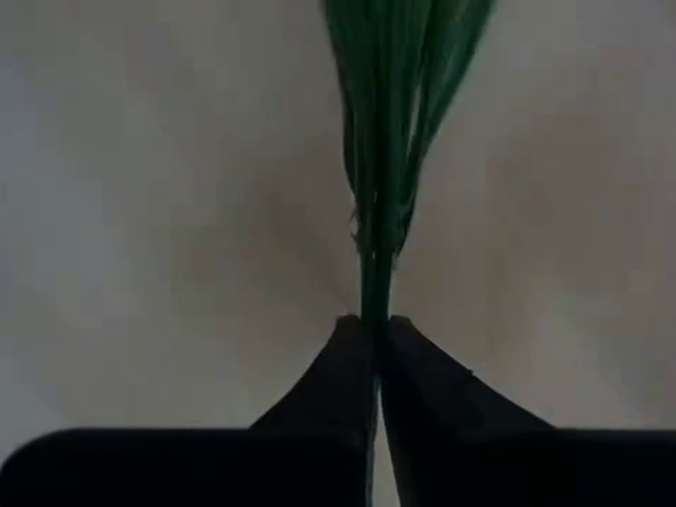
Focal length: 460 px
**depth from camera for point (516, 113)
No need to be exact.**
11 cm.

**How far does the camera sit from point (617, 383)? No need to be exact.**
13 cm.

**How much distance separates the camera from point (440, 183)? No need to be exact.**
12 cm.

